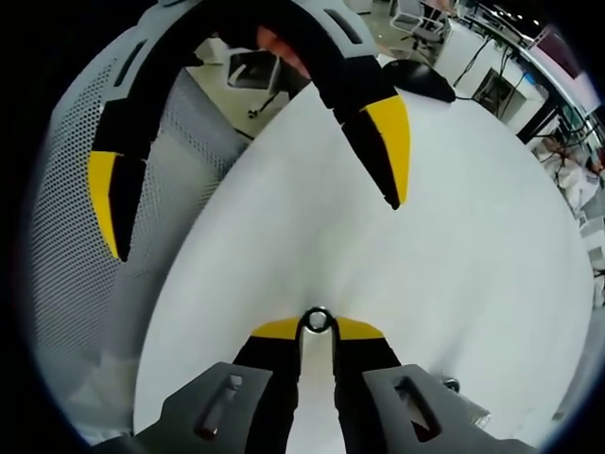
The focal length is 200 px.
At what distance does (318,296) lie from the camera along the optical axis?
12.3 cm

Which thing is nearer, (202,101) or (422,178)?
(202,101)

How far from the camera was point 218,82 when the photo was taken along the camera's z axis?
1.153 metres

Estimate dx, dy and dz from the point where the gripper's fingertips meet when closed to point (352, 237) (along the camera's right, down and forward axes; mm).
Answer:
(24, -58, 7)

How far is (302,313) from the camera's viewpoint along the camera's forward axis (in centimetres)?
12.0

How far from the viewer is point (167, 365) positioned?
106 mm

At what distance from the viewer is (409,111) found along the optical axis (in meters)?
0.170

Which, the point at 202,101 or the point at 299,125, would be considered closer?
the point at 202,101

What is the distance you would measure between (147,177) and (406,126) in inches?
6.02

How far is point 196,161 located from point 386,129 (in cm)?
13.5

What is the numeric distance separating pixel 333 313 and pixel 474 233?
0.452 feet

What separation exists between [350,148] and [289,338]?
0.143 m

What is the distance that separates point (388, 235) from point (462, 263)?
7.2 cm

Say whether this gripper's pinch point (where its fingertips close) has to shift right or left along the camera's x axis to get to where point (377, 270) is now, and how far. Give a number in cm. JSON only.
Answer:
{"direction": "right", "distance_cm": 4.1}

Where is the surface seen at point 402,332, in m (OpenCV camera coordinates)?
(0.063, 0.069, 0.114)

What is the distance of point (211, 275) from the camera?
0.418ft

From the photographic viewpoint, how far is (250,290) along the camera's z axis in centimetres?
12.5

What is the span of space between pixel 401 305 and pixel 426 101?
0.765 ft

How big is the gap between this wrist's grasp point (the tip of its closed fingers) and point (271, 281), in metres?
0.041

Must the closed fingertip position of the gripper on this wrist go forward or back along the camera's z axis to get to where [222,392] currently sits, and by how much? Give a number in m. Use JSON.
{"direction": "back", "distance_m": 0.081}

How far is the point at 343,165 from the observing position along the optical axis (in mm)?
149

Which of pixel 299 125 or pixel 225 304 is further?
pixel 299 125

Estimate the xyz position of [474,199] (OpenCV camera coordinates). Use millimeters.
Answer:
(154, -31, 140)

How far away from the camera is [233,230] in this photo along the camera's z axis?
136 millimetres

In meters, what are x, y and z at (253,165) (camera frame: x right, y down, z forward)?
(-0.045, -0.054, 0.151)
